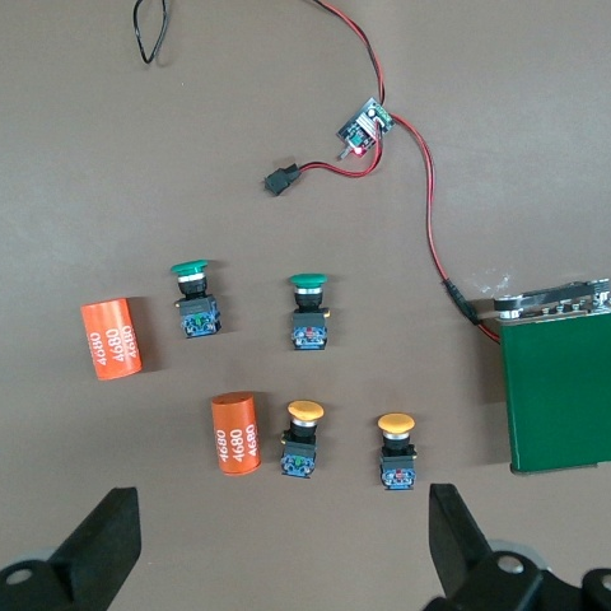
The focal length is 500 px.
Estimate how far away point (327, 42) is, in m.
0.500
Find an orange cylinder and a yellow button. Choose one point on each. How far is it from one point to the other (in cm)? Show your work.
Orange cylinder: at (233, 407), depth ≈ 51.6 cm
Yellow button: at (392, 423), depth ≈ 53.0 cm
Gap across the image ≈ 17.0 cm
Depth gap = 53.0 - 51.6 = 1.4 cm
Total distance = √(gap across the image² + depth gap²) = √(17.0² + 1.4²) = 17.1 cm
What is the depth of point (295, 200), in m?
0.524
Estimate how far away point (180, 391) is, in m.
0.557
